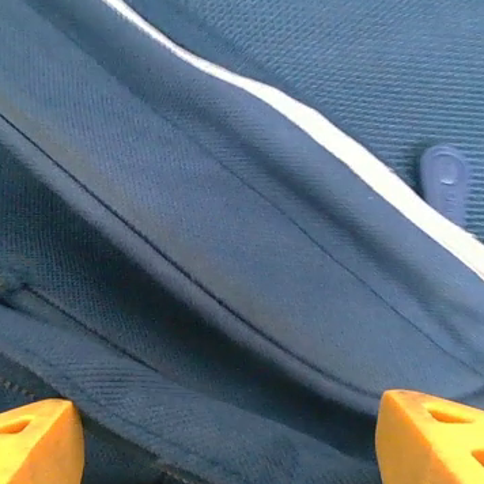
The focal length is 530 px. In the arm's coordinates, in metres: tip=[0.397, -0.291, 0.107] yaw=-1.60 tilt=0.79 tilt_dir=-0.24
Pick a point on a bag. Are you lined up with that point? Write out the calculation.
Bag: at (148, 95)
Spot straight below the gripper: (221, 417)
Gap right in the picture: about -0.016 m
Gap up in the picture: about 0.071 m
Picture right, in the arm's axes = (cos(yaw), sin(yaw)) = (cos(-1.60), sin(-1.60)) = (-0.029, -1.000)
Picture up, in the arm's axes = (-sin(yaw), cos(yaw)) = (1.000, -0.029)
Move = gap right * picture right + gap up * picture up = -0.016 * (-0.029, -1.000) + 0.071 * (1.000, -0.029) = (0.071, 0.014) m
Target = tip + move = (0.397, -0.291) + (0.071, 0.014) = (0.468, -0.277) m
Distance to move = sqrt(0.071^2 + 0.014^2) = 0.072 m
Lined up (within 0.02 m)? 0.072 >= 0.02, so no
